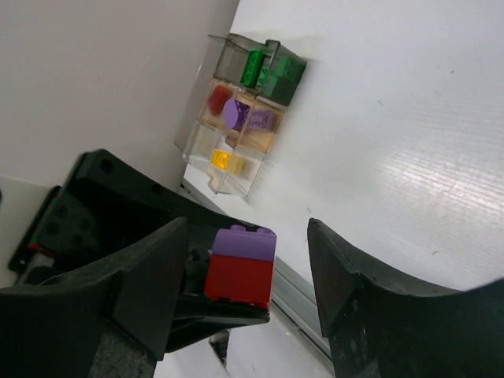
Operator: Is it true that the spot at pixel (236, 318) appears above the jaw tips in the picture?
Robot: no
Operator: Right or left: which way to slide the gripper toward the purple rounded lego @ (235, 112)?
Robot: left
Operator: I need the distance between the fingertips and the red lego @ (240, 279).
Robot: 0.034 m
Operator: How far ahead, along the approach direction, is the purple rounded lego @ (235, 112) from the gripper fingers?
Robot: 0.361 m
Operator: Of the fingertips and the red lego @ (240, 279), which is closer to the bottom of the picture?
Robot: the red lego @ (240, 279)
